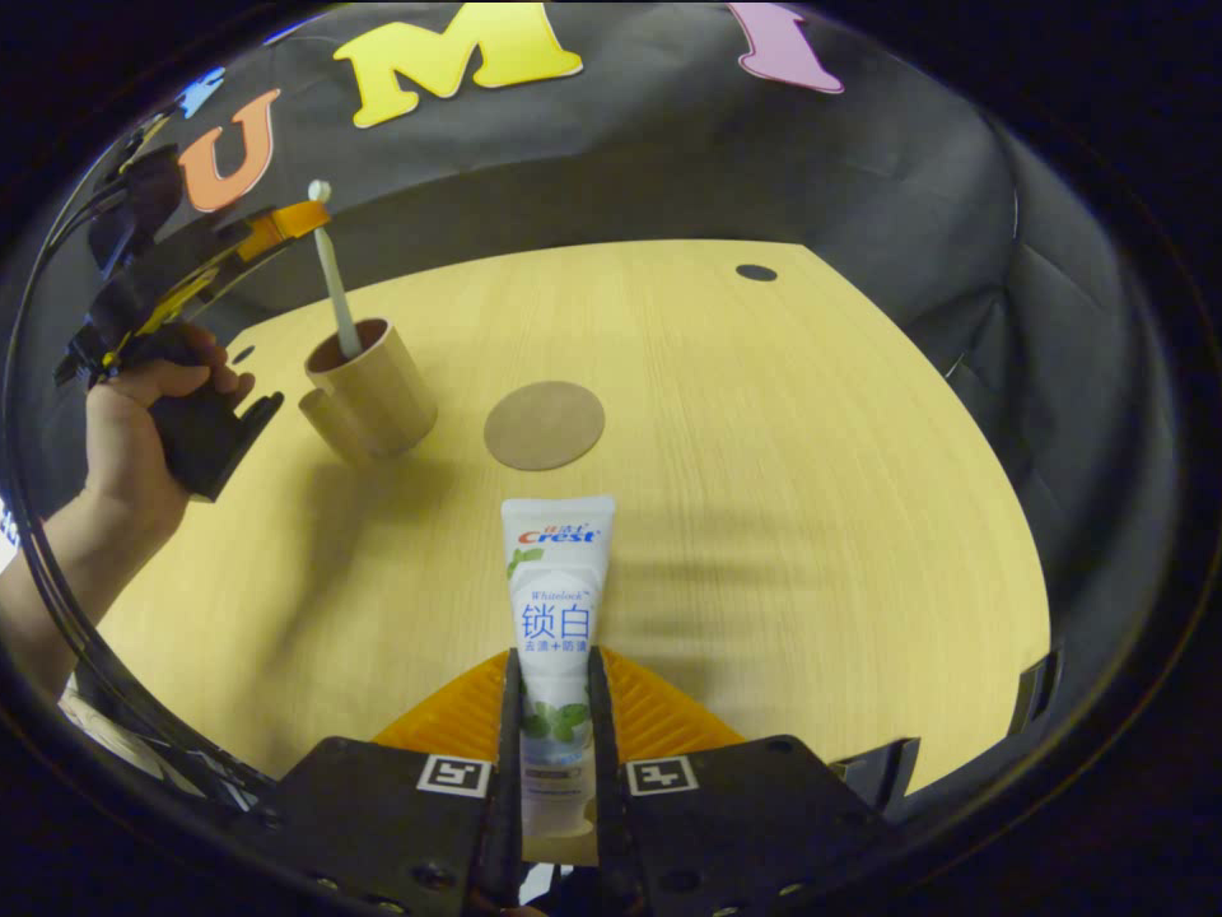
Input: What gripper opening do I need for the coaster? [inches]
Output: Close to 3.8 inches.
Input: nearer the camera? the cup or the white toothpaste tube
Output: The white toothpaste tube is closer to the camera.
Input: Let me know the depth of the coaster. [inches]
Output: Maybe 13.1 inches.
